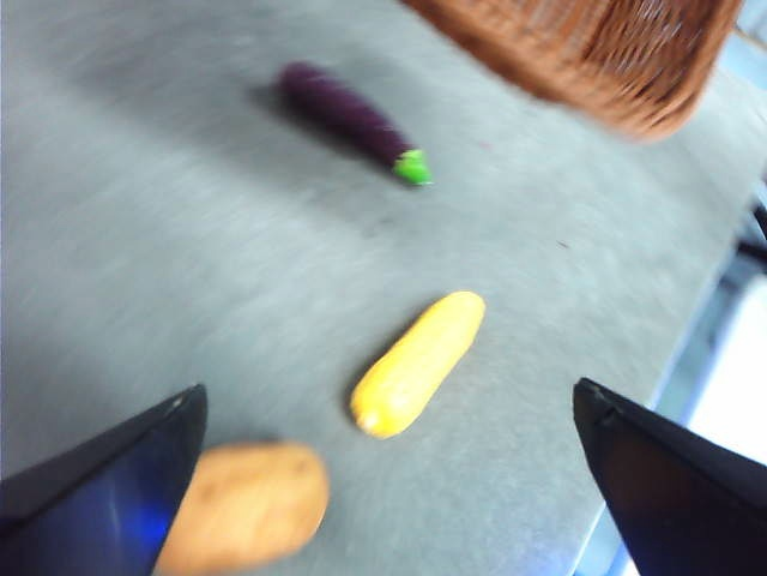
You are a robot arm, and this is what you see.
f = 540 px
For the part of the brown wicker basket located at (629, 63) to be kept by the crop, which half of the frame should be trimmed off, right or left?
left
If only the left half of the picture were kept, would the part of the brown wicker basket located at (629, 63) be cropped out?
yes
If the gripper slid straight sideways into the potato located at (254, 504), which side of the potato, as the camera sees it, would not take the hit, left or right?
left
